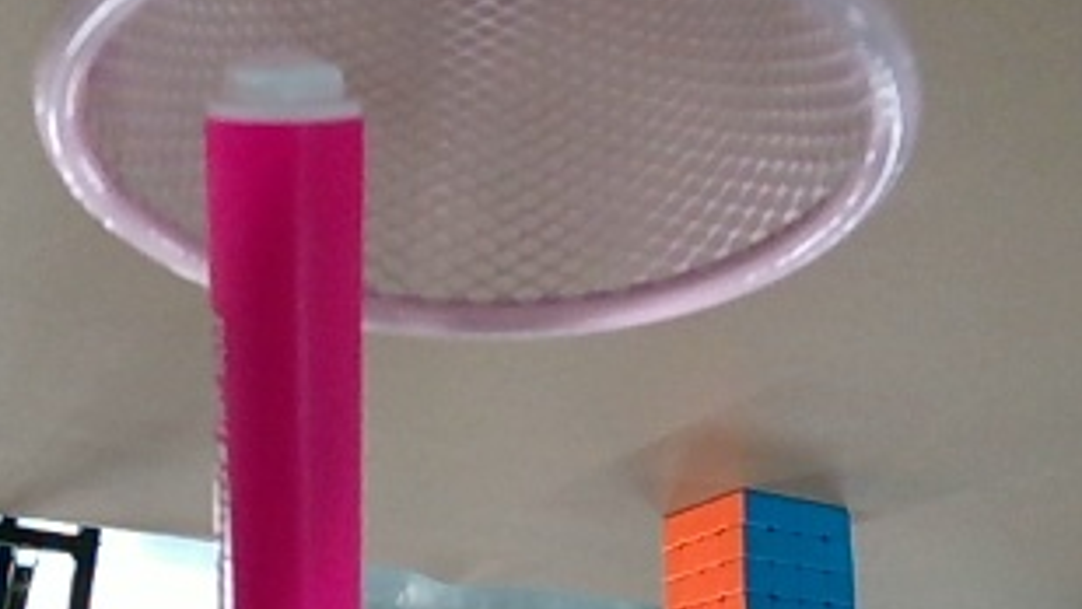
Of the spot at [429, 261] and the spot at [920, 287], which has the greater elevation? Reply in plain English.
The spot at [429, 261] is higher.
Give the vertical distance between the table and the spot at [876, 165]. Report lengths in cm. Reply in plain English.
It's 9.2 centimetres up.
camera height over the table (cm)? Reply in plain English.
It's 16.5 centimetres up.
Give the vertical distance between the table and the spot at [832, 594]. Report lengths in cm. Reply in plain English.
Its height is 4.0 centimetres.
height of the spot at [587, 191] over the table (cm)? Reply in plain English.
Its height is 7.9 centimetres.
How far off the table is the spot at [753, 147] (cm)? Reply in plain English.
It's 8.1 centimetres up.
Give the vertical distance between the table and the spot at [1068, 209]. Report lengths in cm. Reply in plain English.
Its height is 0.0 centimetres.
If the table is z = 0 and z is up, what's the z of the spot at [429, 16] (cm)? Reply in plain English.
Its height is 5.4 centimetres.
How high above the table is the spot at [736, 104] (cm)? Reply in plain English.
It's 7.4 centimetres up.
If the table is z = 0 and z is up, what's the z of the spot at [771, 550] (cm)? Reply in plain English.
Its height is 2.5 centimetres.
